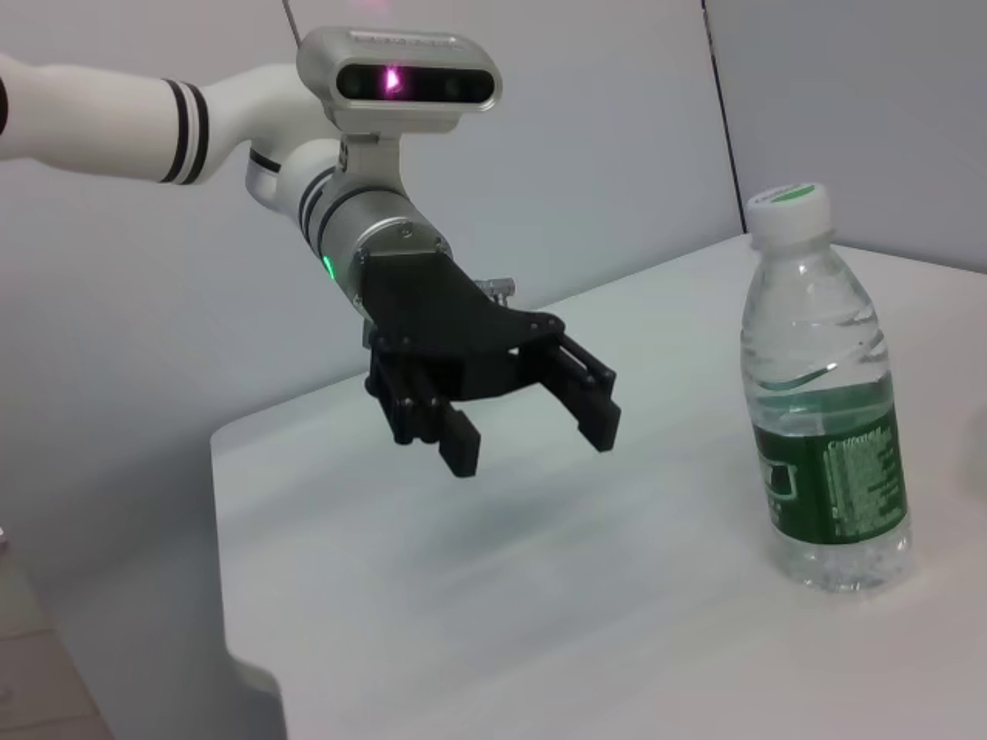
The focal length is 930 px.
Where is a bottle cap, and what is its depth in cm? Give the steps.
Position in the image: (790, 215)
Edges: (783, 186), (795, 242)
Span in pixels = √((795 - 783)² + (242 - 186)²) = 57 px
Actual span ≈ 2.4 cm
Depth = focal length · actual span / span in pixels = 930 · 2.4 / 57 = 39.2 cm
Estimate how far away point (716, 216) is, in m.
0.996
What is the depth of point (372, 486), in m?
0.652
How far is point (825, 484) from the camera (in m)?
0.393
